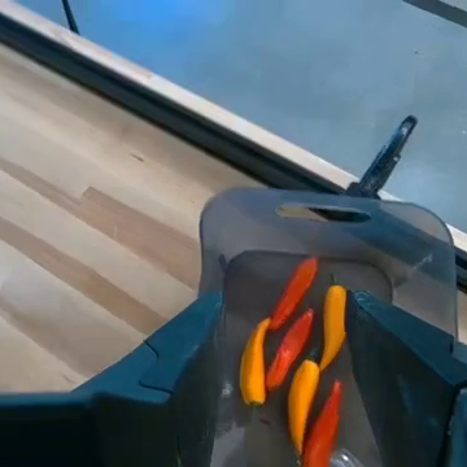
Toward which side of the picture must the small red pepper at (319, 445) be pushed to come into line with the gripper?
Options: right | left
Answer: left
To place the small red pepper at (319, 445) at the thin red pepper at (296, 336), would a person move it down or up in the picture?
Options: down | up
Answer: up
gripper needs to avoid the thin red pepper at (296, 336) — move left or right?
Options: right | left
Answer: left
